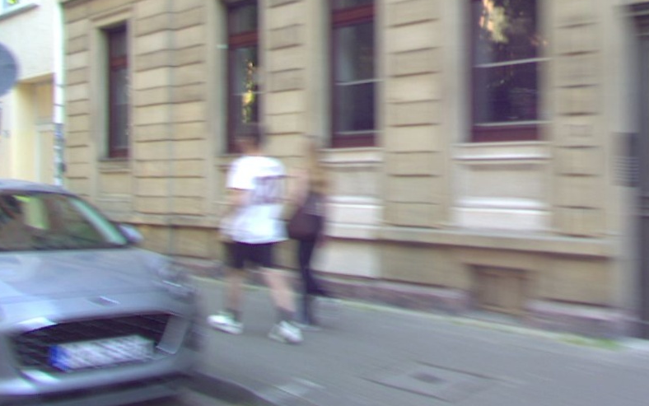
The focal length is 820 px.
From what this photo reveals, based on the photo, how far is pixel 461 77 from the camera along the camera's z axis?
7783 mm

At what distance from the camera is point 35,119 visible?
664 inches

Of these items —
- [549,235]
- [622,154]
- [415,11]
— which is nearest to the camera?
[622,154]

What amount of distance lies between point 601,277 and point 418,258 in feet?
7.10

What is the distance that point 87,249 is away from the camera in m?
5.94

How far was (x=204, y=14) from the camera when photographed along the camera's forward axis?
444 inches

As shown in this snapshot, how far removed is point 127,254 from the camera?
5.92 m

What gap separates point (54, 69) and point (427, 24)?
8772 millimetres

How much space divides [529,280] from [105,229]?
3492 millimetres

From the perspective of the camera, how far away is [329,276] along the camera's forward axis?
24.7 ft

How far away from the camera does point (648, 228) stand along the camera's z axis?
6.30 m

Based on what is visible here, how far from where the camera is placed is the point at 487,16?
805 cm

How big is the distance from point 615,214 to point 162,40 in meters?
7.54

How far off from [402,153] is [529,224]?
5.70ft

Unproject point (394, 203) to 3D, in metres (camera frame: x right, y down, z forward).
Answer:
(0.72, 0.00, 8.38)

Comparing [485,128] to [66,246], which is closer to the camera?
[66,246]

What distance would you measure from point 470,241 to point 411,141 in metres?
1.28

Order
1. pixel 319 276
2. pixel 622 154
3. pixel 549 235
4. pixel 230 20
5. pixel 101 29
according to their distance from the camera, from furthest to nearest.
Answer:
pixel 101 29
pixel 230 20
pixel 319 276
pixel 549 235
pixel 622 154

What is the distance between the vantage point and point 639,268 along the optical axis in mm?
6356

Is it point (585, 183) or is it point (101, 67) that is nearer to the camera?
point (585, 183)

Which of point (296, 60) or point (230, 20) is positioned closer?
point (296, 60)

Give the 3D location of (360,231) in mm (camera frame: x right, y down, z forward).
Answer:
(393, 291, 8673)

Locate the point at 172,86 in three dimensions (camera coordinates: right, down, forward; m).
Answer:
(-2.02, -1.59, 11.96)
